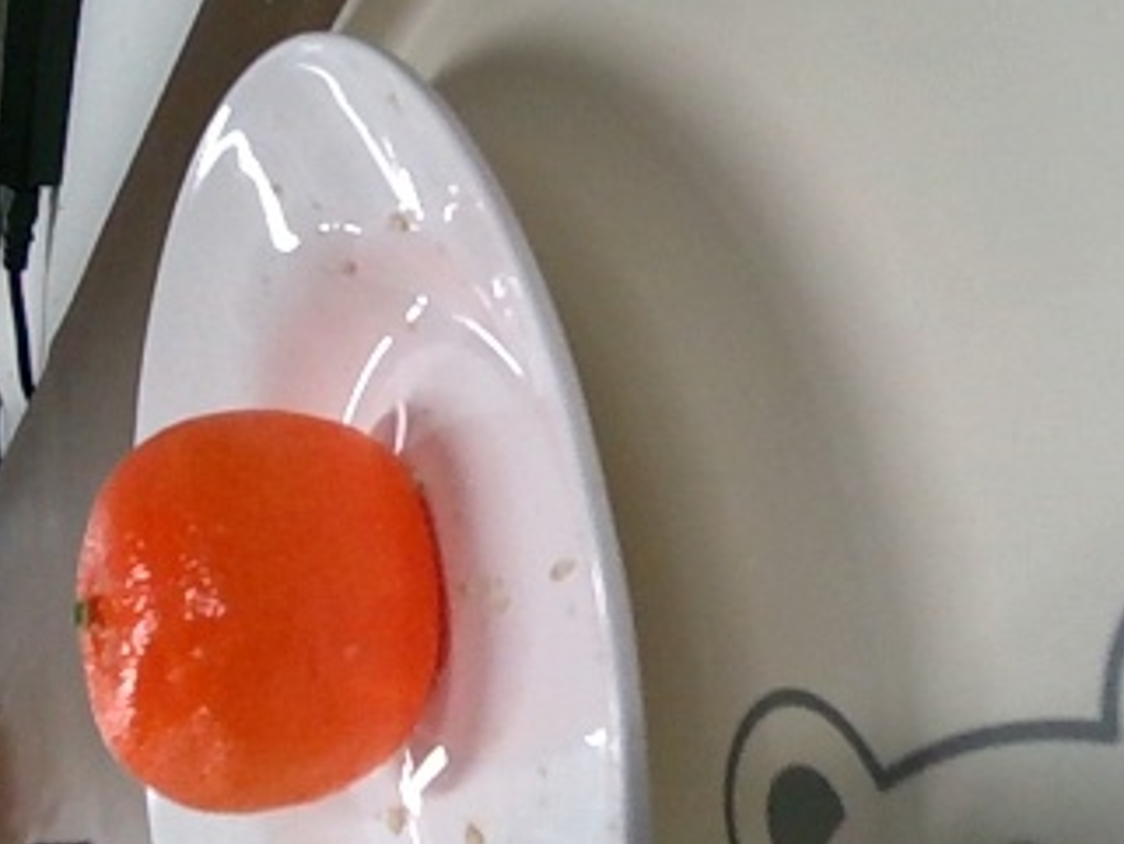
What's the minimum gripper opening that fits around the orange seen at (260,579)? I'd put it at 6.5 centimetres.
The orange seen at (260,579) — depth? That's 22.9 centimetres.
